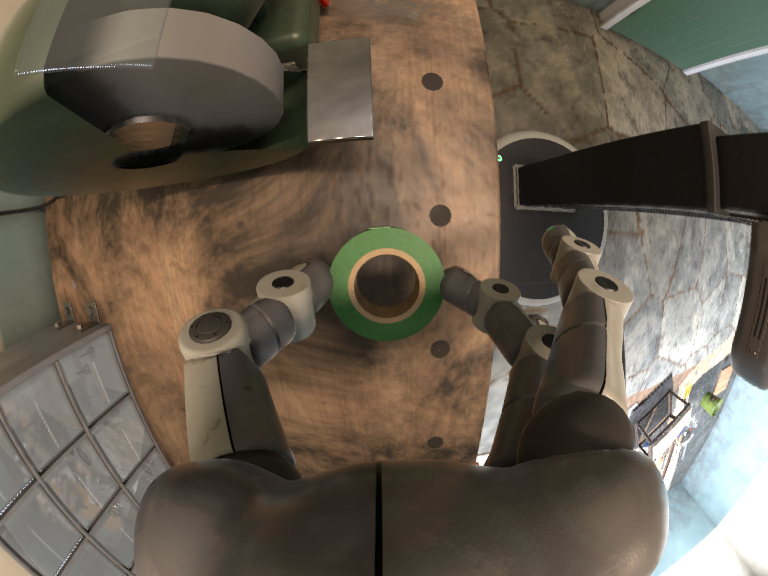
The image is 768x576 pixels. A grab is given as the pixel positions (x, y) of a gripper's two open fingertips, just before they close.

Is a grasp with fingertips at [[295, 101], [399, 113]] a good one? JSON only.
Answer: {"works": true}

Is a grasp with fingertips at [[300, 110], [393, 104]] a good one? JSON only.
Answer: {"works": true}

